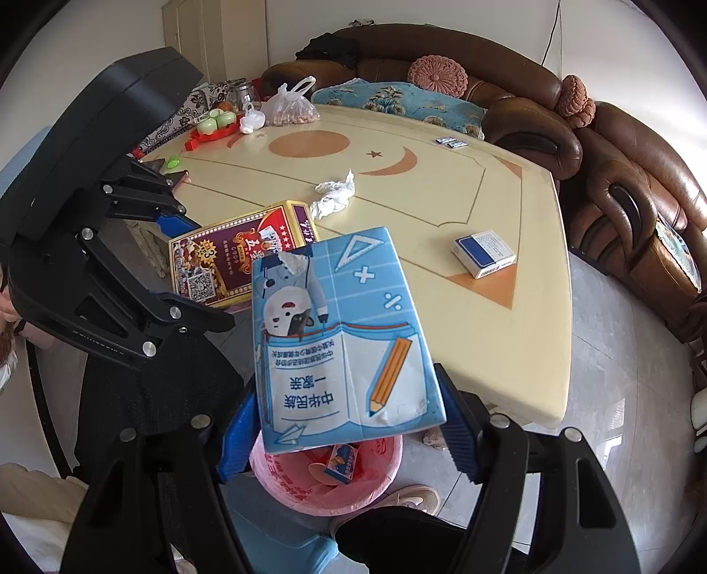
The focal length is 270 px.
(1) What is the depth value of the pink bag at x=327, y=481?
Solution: 50.6 cm
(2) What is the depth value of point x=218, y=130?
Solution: 65.2 cm
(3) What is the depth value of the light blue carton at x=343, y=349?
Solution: 9.1 cm
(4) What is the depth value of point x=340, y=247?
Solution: 11.2 cm
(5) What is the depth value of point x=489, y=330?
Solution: 30.2 cm
